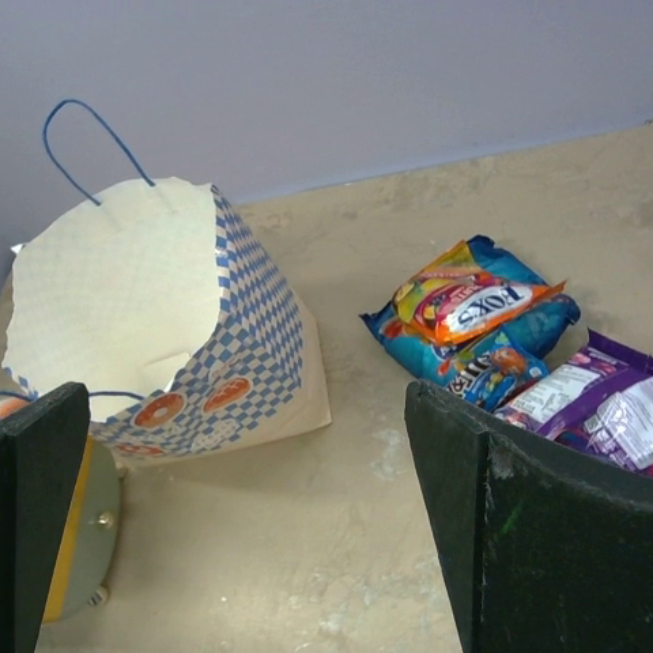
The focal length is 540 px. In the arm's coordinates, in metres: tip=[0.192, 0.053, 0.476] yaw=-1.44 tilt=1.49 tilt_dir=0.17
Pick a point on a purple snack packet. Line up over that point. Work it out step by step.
Purple snack packet: pixel (608, 404)
Spot straight below the gripper: (442, 598)
Gap right in the picture ≈ 0.162 m
Gap up in the picture ≈ 0.113 m
Picture right, in the arm's axes = (cos(yaw), sin(yaw)) = (cos(-1.44), sin(-1.44)) = (0.130, -0.991)
Picture up, in the arm's axes = (-sin(yaw), cos(yaw)) = (0.991, 0.130)
Move = gap right × picture right + gap up × picture up = 0.162 × (0.130, -0.991) + 0.113 × (0.991, 0.130) = (0.133, -0.146) m
Goal = tip + move = (0.192, 0.053) + (0.133, -0.146) = (0.325, -0.093) m
Length of the move = √(0.133² + (-0.146)²) = 0.197 m
Lined up before moving (within 0.02 m)? 0.197 ≥ 0.02, so no
